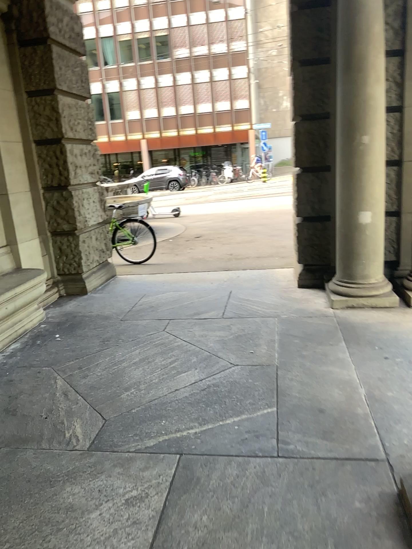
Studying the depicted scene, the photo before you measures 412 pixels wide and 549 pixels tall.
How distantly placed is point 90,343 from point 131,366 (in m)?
0.66

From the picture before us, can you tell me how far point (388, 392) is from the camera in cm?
269

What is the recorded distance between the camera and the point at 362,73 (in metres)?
3.84

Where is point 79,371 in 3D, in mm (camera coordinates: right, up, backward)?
(-908, -741, -3305)

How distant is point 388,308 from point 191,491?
2754 mm

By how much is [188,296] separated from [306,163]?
73.0 inches

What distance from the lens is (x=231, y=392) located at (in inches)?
112

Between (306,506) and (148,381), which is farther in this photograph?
(148,381)

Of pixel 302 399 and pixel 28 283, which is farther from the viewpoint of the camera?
pixel 28 283

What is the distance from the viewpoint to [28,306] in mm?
4219

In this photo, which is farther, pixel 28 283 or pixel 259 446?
pixel 28 283

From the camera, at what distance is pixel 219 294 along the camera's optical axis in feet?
16.1

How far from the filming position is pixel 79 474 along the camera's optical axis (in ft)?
7.21

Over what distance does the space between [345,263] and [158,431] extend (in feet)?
8.34

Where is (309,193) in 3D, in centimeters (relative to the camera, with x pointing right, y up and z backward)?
(109, 79, -480)

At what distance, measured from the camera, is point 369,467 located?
6.83ft

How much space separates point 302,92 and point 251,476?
3.70 meters

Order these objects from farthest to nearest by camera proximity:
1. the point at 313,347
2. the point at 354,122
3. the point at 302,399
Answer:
the point at 354,122 > the point at 313,347 > the point at 302,399

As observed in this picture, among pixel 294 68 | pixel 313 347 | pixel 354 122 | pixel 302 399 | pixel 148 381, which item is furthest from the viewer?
pixel 294 68

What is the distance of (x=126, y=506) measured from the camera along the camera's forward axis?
1962mm

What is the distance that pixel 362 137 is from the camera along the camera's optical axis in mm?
3936

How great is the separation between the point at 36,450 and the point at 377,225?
10.9ft

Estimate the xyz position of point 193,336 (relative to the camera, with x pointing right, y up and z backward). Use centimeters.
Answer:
(-10, -56, -377)
